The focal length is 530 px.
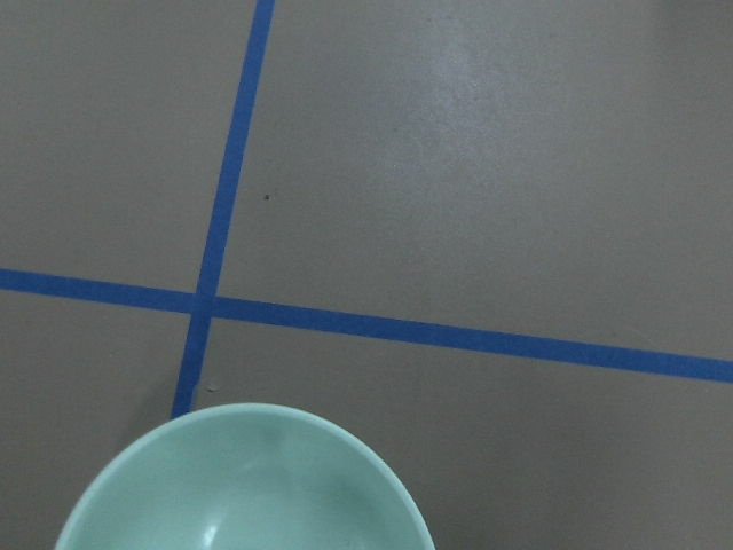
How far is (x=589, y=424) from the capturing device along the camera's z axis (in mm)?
217

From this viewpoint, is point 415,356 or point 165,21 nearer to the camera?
point 415,356

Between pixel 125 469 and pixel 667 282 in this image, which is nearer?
pixel 125 469

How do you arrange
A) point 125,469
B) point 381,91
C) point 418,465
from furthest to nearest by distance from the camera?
point 381,91 → point 418,465 → point 125,469

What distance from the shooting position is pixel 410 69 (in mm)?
244

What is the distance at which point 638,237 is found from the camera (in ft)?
0.754

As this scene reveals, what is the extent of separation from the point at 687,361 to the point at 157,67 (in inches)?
10.54

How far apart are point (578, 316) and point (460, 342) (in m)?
0.051

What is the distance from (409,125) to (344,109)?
1.20 inches

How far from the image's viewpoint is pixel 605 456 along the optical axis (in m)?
0.215

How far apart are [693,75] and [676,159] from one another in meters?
0.043

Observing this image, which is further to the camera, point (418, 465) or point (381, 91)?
point (381, 91)

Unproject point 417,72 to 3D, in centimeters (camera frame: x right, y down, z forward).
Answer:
(2.3, -9.2, 24.3)

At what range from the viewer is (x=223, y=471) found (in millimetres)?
197

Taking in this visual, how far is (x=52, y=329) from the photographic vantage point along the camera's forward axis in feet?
0.735

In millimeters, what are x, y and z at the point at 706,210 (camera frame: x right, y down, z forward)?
(149, -28, 232)

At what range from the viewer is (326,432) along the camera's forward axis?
0.179 m

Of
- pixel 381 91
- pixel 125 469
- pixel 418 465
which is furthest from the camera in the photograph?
pixel 381 91

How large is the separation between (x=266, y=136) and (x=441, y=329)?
4.55 inches

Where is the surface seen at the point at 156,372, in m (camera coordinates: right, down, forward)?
(-0.088, 0.042, 0.221)

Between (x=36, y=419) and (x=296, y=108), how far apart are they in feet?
0.567

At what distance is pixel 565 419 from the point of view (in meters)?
0.217

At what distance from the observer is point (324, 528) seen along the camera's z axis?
20.2 cm
